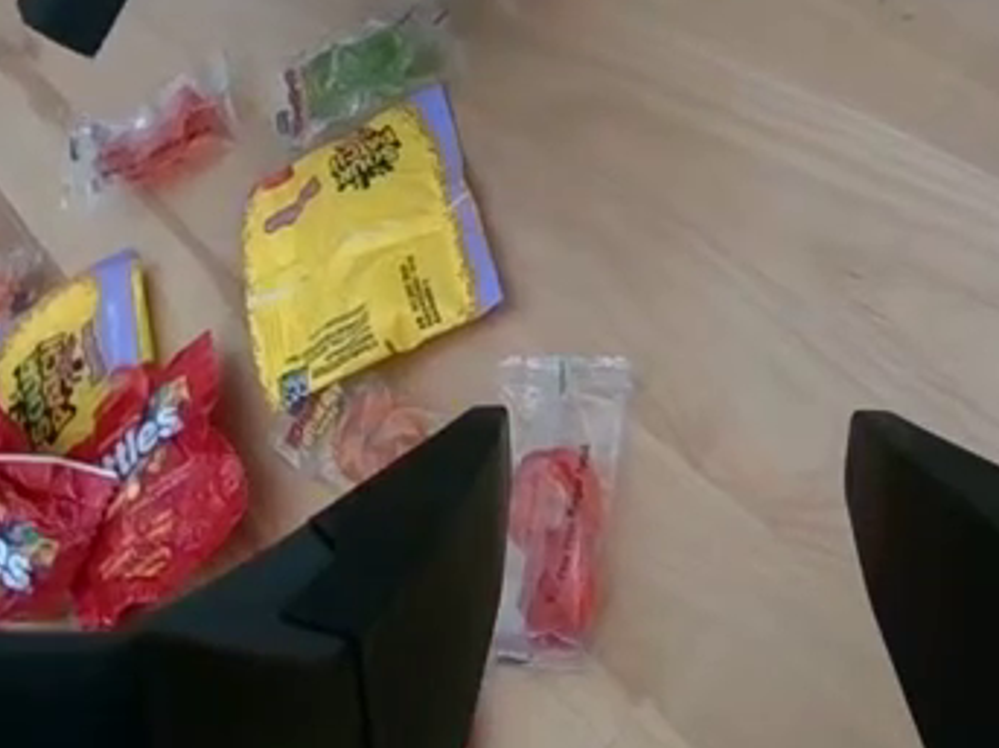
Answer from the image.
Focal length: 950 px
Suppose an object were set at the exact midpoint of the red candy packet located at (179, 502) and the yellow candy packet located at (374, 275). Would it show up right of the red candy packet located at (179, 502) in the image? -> Yes.
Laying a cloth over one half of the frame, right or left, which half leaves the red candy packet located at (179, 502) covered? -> Left.
